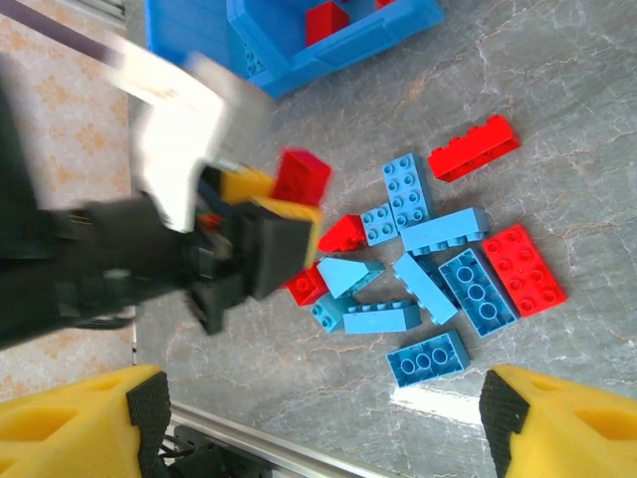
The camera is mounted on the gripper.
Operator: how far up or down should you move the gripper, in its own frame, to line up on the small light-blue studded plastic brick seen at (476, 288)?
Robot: down by 100 millimeters
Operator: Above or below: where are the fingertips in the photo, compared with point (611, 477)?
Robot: above
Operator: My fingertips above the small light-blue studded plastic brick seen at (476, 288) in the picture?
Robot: no
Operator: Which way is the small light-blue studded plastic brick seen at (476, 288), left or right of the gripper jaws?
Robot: right
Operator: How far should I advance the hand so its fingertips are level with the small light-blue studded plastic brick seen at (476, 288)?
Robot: roughly 190 millimeters
